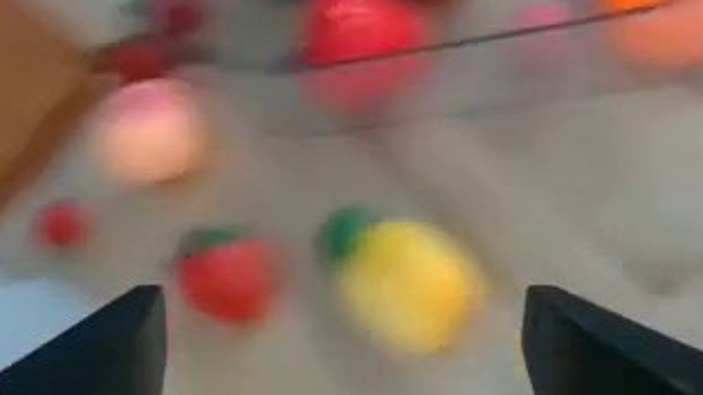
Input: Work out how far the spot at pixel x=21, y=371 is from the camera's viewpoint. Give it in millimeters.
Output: 74 millimeters
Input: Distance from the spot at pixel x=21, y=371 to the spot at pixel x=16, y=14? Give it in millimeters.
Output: 414 millimeters
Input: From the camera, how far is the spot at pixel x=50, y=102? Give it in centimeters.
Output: 40.1 centimeters
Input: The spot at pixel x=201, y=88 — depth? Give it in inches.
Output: 15.6 inches
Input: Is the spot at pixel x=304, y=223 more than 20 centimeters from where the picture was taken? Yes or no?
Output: Yes
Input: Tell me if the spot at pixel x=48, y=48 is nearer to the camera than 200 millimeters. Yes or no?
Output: No
